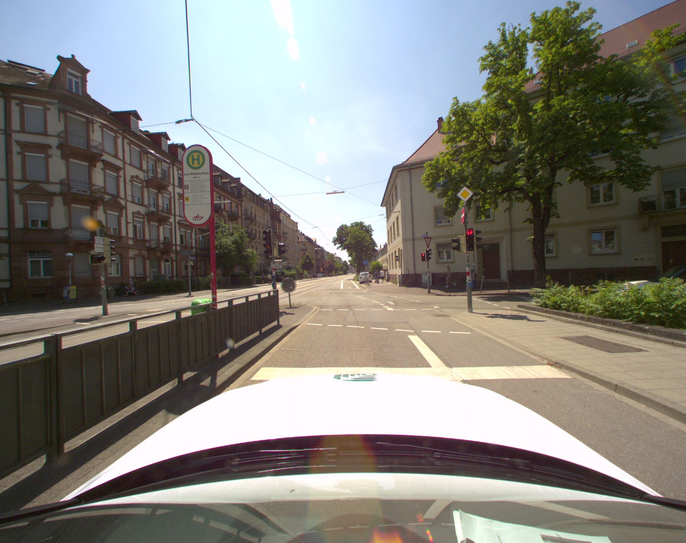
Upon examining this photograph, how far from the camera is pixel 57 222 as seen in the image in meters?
21.5

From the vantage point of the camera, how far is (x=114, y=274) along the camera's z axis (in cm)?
2547

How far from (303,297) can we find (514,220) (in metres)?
16.1

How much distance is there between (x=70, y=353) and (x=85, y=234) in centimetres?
2358

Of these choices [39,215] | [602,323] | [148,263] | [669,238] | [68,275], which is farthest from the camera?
[148,263]

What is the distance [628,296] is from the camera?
585 centimetres

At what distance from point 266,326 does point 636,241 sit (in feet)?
70.3

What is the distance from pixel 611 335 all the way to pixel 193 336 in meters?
7.96

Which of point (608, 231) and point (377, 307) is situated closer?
point (377, 307)

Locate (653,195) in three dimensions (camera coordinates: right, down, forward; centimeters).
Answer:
(1777, -426, 1467)

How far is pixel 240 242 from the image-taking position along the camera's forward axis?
3774 centimetres

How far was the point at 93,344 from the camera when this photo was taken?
2.46m

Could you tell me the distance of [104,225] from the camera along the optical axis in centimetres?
2408

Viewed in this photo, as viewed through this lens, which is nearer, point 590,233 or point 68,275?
point 590,233

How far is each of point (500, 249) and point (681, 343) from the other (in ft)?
56.5

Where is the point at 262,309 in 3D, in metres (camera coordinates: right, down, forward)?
(-1.97, 0.93, 6.67)

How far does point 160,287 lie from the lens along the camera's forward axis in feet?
87.6

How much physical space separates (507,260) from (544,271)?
13.5ft

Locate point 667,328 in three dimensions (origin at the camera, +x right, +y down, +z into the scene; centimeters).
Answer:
(614, 107, 483)

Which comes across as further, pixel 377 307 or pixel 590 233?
pixel 590 233

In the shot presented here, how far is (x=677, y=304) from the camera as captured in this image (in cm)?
517

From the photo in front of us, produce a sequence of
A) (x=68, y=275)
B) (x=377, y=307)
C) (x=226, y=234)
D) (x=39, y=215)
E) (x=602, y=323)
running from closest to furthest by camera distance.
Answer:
(x=602, y=323), (x=377, y=307), (x=68, y=275), (x=39, y=215), (x=226, y=234)

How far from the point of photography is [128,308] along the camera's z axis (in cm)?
1470
